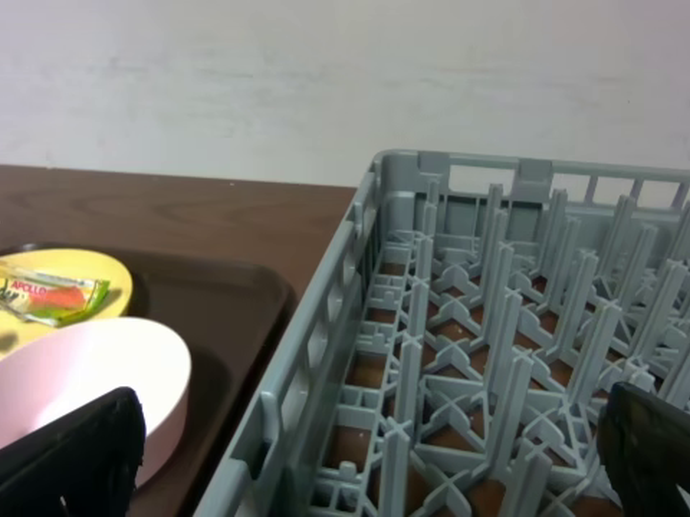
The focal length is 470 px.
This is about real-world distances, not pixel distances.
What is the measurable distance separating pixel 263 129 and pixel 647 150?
1.509 ft

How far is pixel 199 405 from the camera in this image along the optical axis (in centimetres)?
30.8

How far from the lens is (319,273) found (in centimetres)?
26.5

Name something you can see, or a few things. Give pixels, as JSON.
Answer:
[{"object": "rack", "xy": [555, 359]}]

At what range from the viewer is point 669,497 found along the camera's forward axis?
78 millimetres

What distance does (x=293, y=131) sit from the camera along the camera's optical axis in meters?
0.586

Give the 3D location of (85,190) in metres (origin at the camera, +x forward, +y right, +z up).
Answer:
(0.612, -0.334, 0.088)

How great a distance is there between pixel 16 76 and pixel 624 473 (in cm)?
76.9

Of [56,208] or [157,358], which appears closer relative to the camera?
[157,358]

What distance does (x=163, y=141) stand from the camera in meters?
0.626

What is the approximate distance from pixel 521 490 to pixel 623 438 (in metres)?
0.113

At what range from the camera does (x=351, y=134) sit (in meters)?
0.575

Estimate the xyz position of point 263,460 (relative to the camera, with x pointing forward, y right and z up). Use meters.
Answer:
(0.189, -0.032, -0.081)

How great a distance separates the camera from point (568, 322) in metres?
0.322

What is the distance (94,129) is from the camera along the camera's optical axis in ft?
2.087

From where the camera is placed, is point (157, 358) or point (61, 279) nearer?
point (157, 358)

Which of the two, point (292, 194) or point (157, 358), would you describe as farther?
point (292, 194)

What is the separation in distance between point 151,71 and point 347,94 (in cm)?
24.6
